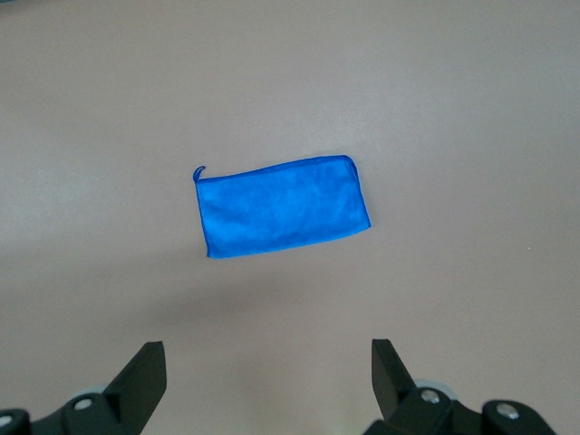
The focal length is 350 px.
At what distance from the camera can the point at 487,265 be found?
0.65 meters

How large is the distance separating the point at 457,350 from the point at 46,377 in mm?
800

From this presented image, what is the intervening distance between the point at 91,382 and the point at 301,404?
41.4 cm

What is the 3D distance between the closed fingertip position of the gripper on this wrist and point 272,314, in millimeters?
514

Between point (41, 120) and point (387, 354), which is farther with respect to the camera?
point (41, 120)

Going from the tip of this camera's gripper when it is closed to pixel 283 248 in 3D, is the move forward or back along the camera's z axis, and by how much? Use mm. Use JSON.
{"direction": "forward", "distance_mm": 483}

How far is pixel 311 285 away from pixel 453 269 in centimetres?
26.5

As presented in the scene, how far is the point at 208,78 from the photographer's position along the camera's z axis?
0.62 meters

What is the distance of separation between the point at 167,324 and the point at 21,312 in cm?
28.5

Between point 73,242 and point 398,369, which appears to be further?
point 73,242

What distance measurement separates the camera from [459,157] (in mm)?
625

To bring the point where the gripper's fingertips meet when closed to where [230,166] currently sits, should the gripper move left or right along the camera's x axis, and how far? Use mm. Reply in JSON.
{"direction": "left", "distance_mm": 101}

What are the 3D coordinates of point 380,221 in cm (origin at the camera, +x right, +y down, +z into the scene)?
(16.0, 0.5, 64.0)

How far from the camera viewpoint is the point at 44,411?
0.69 metres

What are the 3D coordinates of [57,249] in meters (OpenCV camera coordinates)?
(-0.443, 0.058, 0.656)

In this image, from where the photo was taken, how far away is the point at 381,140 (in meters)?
0.62

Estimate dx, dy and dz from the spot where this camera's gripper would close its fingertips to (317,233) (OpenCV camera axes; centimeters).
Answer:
(5.7, -3.3, 47.9)

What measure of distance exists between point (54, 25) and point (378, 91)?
583 mm

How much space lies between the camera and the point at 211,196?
2.100ft

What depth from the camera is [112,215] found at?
64.8cm

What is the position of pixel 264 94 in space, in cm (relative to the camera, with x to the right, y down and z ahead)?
(-5.0, -22.0, 62.1)

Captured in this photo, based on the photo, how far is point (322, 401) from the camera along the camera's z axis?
0.68m

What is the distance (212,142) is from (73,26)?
316 millimetres

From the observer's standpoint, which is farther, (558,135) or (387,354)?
(558,135)

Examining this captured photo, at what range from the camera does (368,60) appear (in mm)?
610
